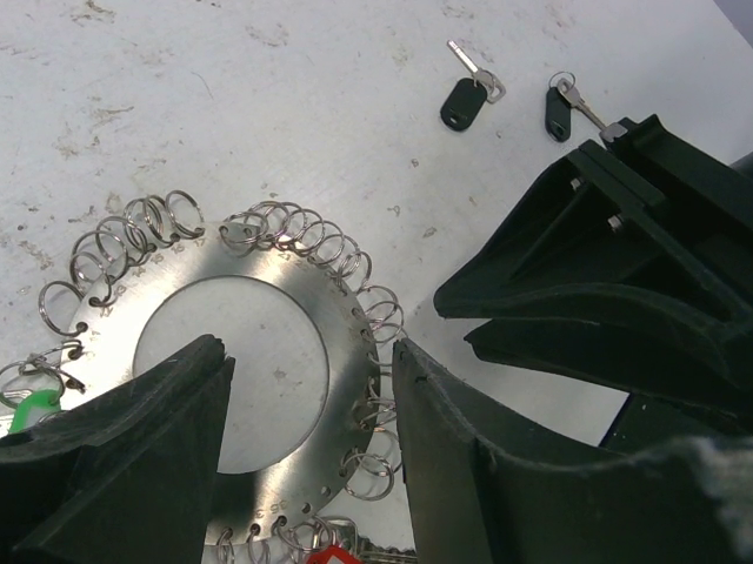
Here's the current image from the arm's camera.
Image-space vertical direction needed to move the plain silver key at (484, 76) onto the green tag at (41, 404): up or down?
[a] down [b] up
a

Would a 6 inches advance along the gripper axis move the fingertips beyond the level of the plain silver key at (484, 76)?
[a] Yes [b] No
b

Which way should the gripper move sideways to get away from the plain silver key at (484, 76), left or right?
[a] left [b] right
a

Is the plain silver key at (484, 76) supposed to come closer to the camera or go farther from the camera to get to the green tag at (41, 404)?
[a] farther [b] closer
b

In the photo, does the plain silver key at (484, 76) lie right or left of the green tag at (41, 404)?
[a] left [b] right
b

